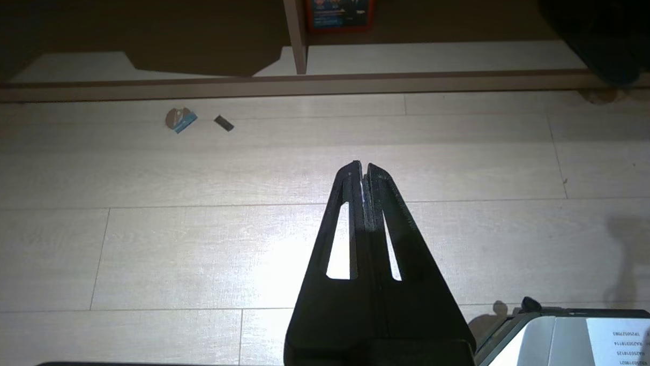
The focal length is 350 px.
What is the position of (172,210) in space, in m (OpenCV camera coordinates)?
(-0.310, 0.056, 0.713)

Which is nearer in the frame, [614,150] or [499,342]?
[499,342]

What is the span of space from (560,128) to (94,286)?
1006mm

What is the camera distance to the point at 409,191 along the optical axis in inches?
27.84

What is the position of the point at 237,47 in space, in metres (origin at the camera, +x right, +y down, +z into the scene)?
(-0.184, -0.285, 0.745)

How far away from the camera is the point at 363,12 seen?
0.710m

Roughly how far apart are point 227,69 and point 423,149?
442mm

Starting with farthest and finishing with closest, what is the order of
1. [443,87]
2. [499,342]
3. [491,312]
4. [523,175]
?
[443,87]
[523,175]
[491,312]
[499,342]

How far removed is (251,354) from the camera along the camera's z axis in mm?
614

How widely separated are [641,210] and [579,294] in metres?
0.226

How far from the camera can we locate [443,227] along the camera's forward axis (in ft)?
2.235

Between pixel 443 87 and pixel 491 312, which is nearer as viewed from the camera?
pixel 491 312

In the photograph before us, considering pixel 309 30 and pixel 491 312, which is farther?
pixel 309 30

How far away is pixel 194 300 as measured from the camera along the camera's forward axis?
0.650m

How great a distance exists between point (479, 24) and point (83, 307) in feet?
3.203

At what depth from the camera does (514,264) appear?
0.653 metres

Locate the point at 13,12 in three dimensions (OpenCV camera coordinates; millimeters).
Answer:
(-694, -379, 799)

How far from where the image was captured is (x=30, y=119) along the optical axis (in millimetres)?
796

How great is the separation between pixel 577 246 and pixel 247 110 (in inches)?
28.82

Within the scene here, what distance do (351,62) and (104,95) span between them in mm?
545

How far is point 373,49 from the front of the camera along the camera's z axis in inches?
28.98

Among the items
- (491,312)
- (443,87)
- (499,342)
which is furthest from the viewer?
(443,87)

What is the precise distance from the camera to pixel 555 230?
672 millimetres
